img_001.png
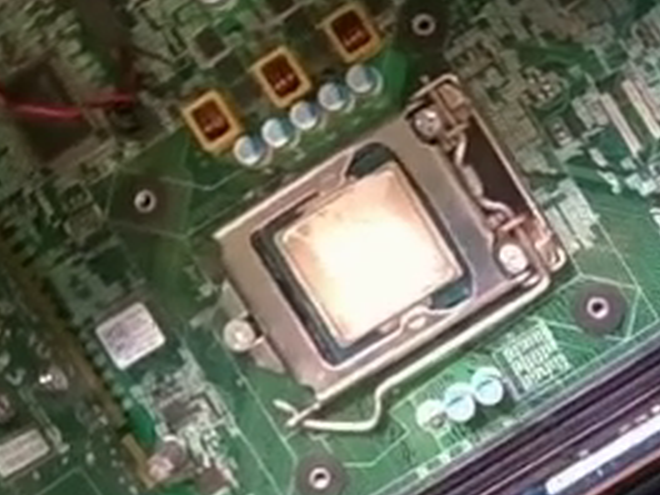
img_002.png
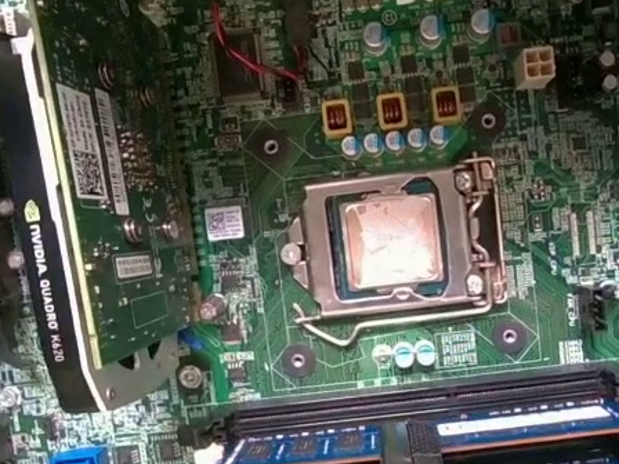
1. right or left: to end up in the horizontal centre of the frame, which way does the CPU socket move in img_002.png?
left
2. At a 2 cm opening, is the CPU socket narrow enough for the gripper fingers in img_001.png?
no
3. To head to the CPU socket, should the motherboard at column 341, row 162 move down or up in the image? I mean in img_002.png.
down
